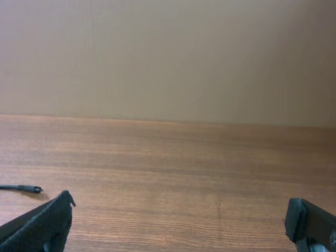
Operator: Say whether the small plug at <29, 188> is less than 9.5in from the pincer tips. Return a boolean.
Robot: false
